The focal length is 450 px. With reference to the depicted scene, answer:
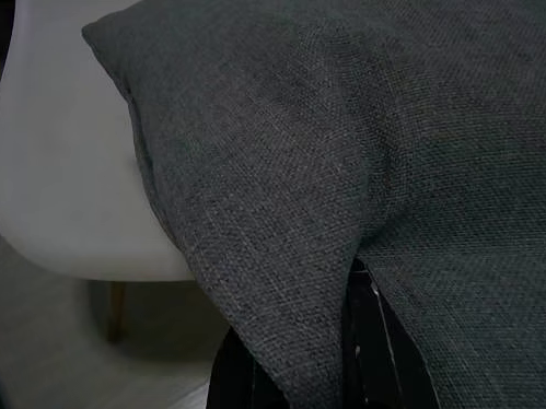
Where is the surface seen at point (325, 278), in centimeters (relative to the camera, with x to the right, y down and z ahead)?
(0.9, 1.3, 8.0)

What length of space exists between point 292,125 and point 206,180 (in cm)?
2.4

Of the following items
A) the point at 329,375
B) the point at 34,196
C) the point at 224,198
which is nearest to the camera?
the point at 329,375

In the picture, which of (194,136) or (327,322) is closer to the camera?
(327,322)

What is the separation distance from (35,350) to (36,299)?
10.0 cm

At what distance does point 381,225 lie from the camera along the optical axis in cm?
10.9

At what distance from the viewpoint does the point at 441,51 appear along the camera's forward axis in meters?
0.127

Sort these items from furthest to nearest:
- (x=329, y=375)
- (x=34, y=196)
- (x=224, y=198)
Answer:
(x=34, y=196) > (x=224, y=198) > (x=329, y=375)

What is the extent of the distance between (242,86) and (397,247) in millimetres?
59

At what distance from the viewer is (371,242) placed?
111 mm

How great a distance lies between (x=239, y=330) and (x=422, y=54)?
9.3 centimetres

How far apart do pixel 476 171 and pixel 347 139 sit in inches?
1.34

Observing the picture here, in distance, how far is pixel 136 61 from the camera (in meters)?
0.191

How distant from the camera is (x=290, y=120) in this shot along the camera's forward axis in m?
0.108

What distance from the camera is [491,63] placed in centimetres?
12.6

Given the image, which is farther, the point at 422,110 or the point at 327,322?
the point at 422,110

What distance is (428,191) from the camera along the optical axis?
0.360 feet

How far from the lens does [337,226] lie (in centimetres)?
8.9

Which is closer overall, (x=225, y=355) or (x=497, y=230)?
(x=225, y=355)

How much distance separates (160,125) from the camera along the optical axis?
0.138 meters

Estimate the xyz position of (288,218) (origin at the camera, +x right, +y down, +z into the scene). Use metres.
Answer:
(0.003, 0.003, 0.089)

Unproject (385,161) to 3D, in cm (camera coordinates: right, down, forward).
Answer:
(2.7, -1.0, 10.9)

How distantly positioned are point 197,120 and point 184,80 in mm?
28
